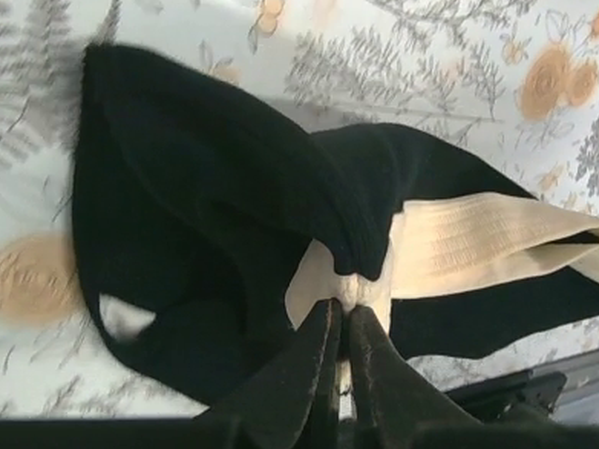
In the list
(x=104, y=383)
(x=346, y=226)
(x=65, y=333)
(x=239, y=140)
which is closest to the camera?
(x=346, y=226)

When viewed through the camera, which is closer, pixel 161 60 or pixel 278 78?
pixel 161 60

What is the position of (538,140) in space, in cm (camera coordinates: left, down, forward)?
(-15.2, -5.4, 37.3)

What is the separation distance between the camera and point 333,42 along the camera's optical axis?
10.02 inches

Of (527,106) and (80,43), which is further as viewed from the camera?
(527,106)

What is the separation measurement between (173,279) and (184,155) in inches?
2.40

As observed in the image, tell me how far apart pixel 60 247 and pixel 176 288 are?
0.05 meters

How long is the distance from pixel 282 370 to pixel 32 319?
0.554ft

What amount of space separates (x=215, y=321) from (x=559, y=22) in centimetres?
25.1

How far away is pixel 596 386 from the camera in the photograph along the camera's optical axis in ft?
2.15

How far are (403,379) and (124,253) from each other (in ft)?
0.55

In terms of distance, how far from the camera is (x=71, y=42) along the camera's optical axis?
20.0 centimetres

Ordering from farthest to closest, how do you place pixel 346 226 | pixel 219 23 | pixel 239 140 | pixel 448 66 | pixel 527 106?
pixel 527 106 > pixel 448 66 > pixel 219 23 > pixel 239 140 > pixel 346 226

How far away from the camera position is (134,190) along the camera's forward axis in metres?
0.23

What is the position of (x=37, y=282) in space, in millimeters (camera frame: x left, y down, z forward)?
(96, 22, 229)

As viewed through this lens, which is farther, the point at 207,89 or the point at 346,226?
the point at 207,89

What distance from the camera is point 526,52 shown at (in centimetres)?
32.8

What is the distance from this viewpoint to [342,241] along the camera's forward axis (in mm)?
154

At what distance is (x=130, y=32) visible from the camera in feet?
0.68

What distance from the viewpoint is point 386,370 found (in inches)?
3.83

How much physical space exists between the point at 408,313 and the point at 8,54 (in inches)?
8.37

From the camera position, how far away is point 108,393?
0.889 ft

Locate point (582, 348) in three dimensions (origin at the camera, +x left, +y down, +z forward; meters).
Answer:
(-0.289, 0.126, 0.584)
